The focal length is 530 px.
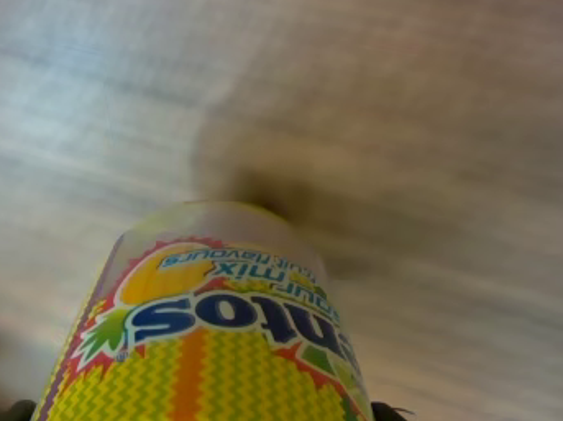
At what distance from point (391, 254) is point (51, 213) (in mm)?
103

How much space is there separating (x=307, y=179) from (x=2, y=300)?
0.14 meters

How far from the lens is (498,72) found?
0.348ft

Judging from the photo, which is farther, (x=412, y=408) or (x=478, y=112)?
(x=412, y=408)

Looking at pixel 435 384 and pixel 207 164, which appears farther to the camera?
pixel 435 384

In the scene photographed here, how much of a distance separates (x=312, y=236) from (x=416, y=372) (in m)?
0.06

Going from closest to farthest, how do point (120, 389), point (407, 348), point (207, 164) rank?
point (120, 389) < point (207, 164) < point (407, 348)

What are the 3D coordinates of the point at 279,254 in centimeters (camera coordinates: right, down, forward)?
(-0.1, 0.9, 10.4)

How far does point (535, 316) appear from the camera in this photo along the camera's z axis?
139 millimetres

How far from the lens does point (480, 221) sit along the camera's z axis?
126mm

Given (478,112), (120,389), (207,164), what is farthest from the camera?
(207,164)

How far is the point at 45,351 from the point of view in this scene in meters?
0.22

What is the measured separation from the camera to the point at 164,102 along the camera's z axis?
0.13 m

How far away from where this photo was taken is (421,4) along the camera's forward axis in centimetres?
10.1

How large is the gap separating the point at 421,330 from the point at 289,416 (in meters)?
0.09

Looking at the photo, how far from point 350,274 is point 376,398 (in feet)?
0.18

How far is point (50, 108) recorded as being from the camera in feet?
0.45

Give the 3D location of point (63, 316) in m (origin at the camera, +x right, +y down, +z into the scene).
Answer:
(-0.085, 0.042, 0.197)

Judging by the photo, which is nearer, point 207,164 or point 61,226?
point 207,164

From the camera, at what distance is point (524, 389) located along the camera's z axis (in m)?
0.15

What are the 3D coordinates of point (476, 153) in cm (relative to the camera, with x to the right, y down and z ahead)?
(3.9, -1.2, 11.6)

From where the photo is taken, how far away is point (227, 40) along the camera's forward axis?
114 mm
